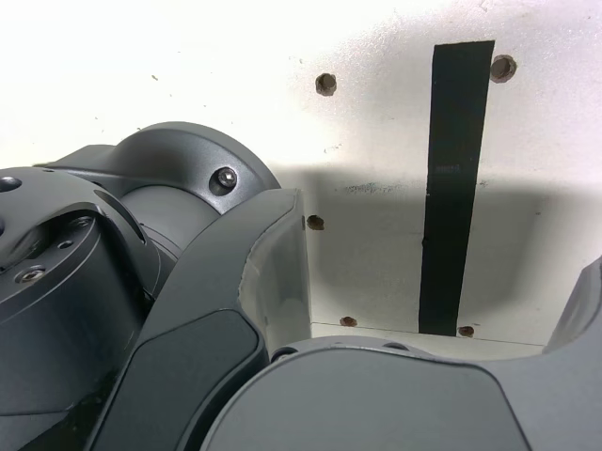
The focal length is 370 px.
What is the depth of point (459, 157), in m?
0.151
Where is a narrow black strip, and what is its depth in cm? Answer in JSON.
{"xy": [461, 65], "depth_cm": 13.3}
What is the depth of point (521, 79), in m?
0.131
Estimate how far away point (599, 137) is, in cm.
13.5
